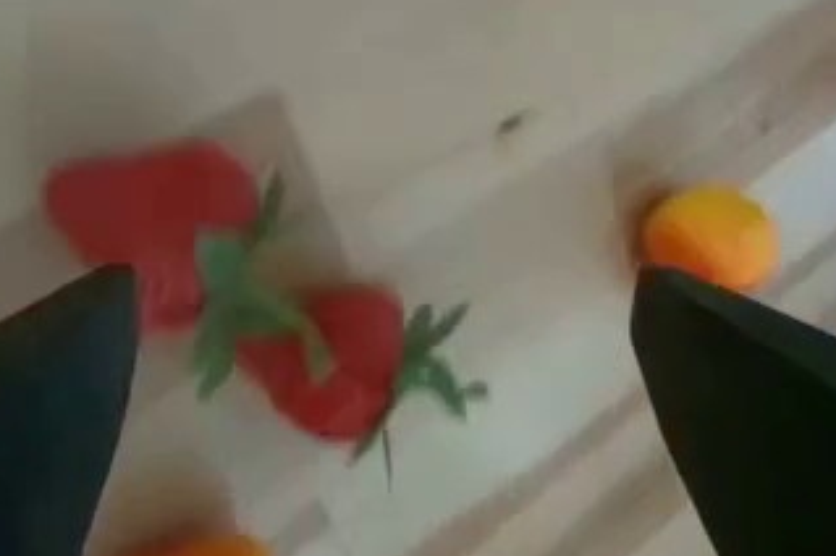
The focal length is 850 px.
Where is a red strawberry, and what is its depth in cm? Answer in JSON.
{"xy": [339, 407], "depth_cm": 15.5}
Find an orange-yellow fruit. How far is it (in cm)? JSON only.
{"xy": [714, 234], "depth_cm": 20.4}
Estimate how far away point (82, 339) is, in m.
0.09
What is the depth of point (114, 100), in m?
0.15
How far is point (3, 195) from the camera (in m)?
0.14
